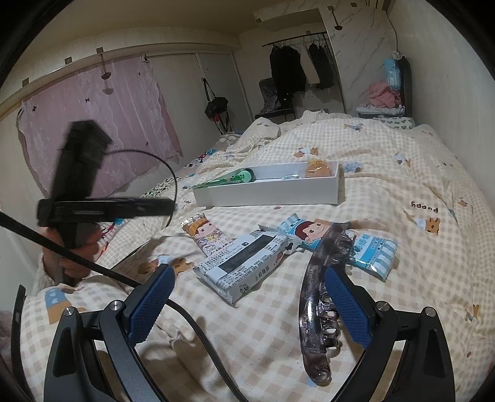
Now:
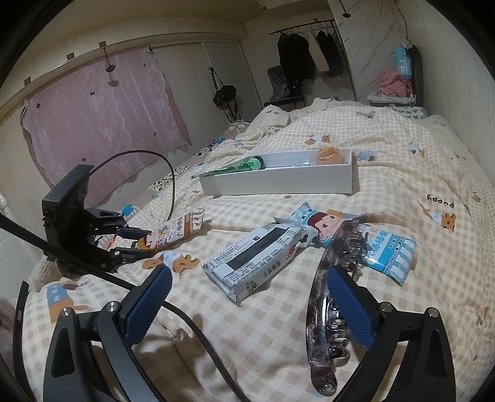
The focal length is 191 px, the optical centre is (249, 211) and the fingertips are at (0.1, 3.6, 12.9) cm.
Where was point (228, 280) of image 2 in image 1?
[223, 283]
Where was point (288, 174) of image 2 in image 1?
[278, 186]
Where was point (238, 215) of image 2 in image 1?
[231, 226]
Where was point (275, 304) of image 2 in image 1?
[266, 302]
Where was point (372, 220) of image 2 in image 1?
[355, 226]
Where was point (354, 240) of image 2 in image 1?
[343, 241]
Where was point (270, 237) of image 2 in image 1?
[258, 243]
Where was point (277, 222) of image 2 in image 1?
[262, 229]
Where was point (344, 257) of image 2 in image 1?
[333, 255]
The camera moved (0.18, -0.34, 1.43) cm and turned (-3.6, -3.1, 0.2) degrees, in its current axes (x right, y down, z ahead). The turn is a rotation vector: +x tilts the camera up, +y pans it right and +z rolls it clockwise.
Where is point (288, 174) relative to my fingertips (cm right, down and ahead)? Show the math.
In image 1: (278, 186)
Lens distortion: small
Corrected for the turn = (278, 186) rotated by (3.6, 3.1, -0.2) degrees = (289, 173)
Disparity in x = 289 − 288 = 1 px, too small to triangulate
Estimated depth ≈ 26.1 cm
Right of the camera ≈ 5.5 cm
Down from the camera ≈ -5.3 cm
From the fingertips = (right, down, depth) − fingertips = (5.5, -5.3, 26.1) − (0.1, 3.6, 12.9) = (5.4, -8.9, 13.2) cm
Is that point where the fingertips would close? no
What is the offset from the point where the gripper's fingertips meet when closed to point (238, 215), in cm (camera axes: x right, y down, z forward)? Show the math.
In image 1: (231, 226)
Lens distortion: small
Corrected for the turn = (231, 226) rotated by (3.6, 3.1, -0.2) degrees = (241, 214)
Disparity in x = 241 − 238 = 3 px, too small to triangulate
Estimated depth ≈ 24.4 cm
Right of the camera = (x − centre x) × depth ÷ focal length = (238 − 249) × 24.4 ÷ 191 = -1.4 cm
Down from the camera = (y − centre y) × depth ÷ focal length = (215 − 211) × 24.4 ÷ 191 = 0.5 cm
From the fingertips = (right, down, depth) − fingertips = (-1.4, 0.5, 24.4) − (0.1, 3.6, 12.9) = (-1.5, -3.1, 11.5) cm
Is that point where the fingertips would close? no
